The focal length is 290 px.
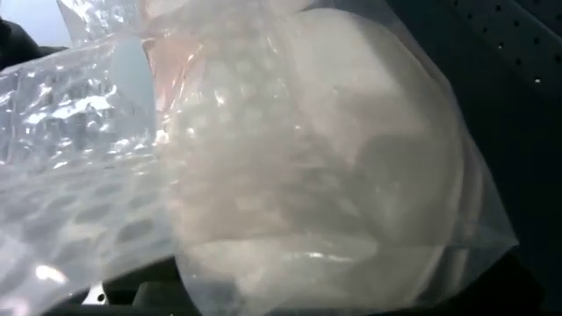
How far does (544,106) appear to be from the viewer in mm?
252

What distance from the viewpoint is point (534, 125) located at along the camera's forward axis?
248 millimetres

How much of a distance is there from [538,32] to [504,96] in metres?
0.06

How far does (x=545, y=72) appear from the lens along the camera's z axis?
255 millimetres

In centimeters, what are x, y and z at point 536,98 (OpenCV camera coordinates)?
(22.8, -5.2, 25.7)

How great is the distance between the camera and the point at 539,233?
21.1cm

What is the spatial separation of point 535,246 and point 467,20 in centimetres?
23.7

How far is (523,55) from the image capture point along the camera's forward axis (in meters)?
0.27

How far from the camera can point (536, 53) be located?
0.26 meters

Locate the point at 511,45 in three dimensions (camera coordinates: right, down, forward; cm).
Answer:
(22.2, -10.8, 27.8)

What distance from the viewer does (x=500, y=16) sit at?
284 mm

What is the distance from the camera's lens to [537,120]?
249 mm

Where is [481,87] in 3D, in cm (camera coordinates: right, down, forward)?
(19.0, -6.6, 27.4)

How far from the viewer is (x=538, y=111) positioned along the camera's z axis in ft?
0.83
